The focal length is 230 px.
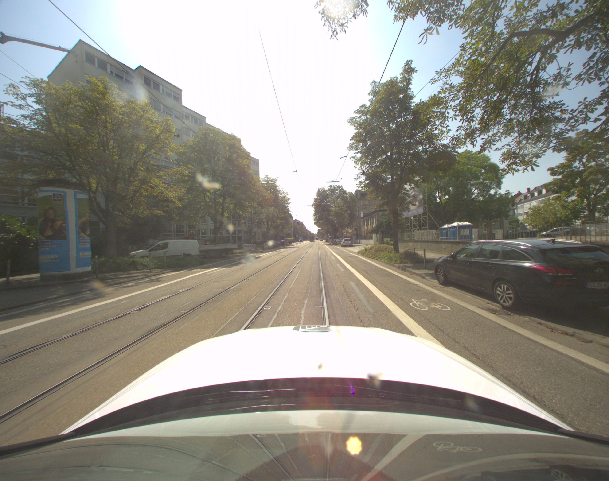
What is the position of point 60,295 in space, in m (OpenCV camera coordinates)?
(-8.25, 1.85, 7.56)

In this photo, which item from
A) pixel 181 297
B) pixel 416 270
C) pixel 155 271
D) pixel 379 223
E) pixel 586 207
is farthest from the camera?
pixel 379 223

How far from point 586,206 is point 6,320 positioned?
170ft

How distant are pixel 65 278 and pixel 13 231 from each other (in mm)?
6133

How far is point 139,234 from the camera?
1921 centimetres

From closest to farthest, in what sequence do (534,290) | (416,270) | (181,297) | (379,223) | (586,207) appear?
(534,290) < (181,297) < (416,270) < (586,207) < (379,223)

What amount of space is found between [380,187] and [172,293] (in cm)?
1304

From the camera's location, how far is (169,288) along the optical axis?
26.6ft

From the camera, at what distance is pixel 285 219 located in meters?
64.2

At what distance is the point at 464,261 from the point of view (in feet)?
21.2

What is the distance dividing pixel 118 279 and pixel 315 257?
1209cm

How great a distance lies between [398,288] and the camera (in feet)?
22.8

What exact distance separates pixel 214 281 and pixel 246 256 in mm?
15400

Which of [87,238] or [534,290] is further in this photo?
[87,238]

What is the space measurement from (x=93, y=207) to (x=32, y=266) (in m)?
5.59

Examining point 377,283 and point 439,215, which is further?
point 439,215

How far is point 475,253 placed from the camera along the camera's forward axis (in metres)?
6.03

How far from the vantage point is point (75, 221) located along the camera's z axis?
9.88 m

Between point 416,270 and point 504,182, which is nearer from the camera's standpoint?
point 416,270

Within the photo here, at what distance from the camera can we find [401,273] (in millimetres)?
10292

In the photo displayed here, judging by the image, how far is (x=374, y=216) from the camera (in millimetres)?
60079

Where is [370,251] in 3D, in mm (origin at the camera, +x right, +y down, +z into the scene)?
(5124, 1051, 18970)

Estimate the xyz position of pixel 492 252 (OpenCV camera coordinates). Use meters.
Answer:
(4.52, 0.31, 5.61)
